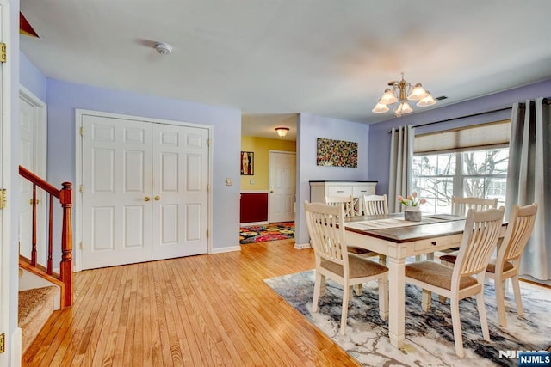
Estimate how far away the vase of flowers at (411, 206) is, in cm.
235.0
